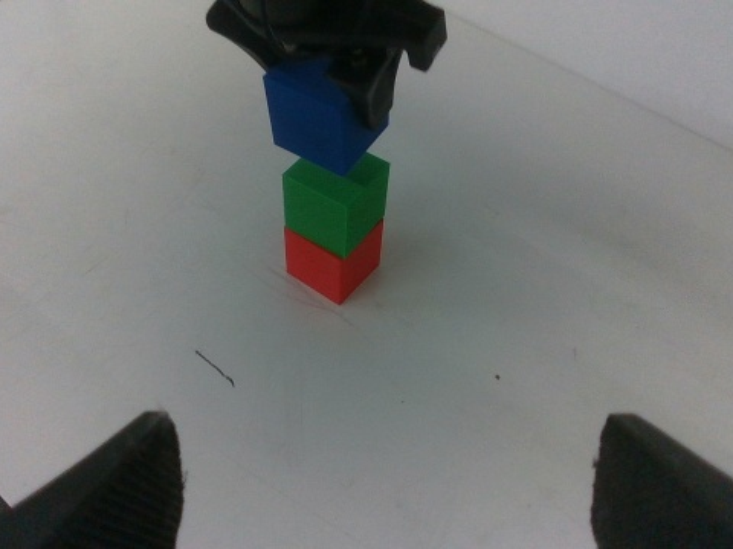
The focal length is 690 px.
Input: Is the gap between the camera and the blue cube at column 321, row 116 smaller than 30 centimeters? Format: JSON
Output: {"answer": false}
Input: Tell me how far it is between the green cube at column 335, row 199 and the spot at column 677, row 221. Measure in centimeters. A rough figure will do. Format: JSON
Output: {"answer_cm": 33}
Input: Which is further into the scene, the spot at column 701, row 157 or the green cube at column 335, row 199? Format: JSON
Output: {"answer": "spot at column 701, row 157"}
